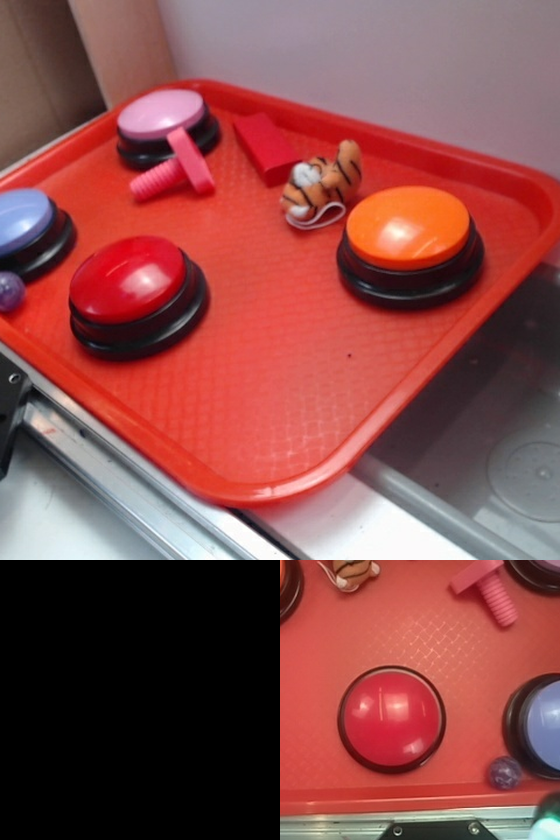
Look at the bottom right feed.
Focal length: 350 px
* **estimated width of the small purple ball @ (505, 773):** 3 cm
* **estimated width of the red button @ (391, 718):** 8 cm
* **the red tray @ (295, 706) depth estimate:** 30 cm
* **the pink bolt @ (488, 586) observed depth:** 29 cm
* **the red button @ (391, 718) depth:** 27 cm
